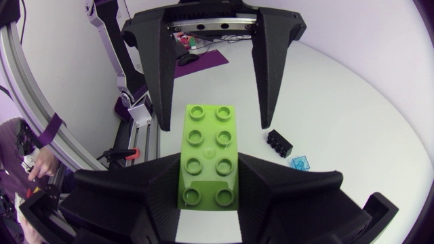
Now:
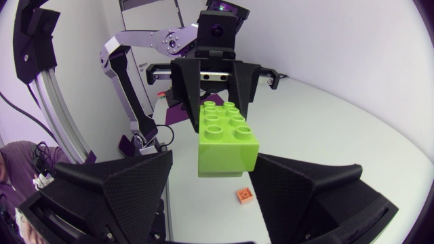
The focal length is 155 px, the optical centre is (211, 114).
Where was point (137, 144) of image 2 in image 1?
[124, 102]
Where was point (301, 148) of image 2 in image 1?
[311, 115]
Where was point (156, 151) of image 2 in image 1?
[147, 112]
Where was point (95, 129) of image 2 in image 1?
[90, 93]
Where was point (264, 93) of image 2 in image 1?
hidden
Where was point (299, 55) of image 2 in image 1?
[309, 19]
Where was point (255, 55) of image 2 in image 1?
hidden
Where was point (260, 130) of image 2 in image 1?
hidden
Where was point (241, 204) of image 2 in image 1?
hidden
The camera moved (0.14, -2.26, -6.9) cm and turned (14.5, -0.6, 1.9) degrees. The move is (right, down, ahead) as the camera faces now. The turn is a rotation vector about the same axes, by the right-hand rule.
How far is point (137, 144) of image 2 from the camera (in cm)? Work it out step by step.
In image 1: (124, 102)
Lens distortion: too large to triangulate
Depth by eye ≈ 45.6 cm
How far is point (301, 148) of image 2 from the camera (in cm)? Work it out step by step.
In image 1: (311, 115)
Lens distortion: too large to triangulate
Depth by eye ≈ 42.5 cm
